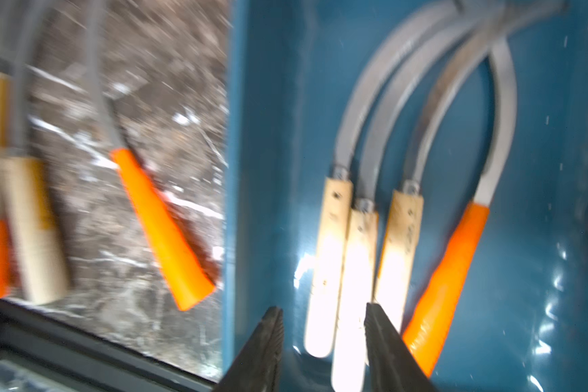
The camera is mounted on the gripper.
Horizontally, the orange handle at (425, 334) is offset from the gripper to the right.
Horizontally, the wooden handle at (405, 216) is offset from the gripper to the right.
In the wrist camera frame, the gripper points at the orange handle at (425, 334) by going down.
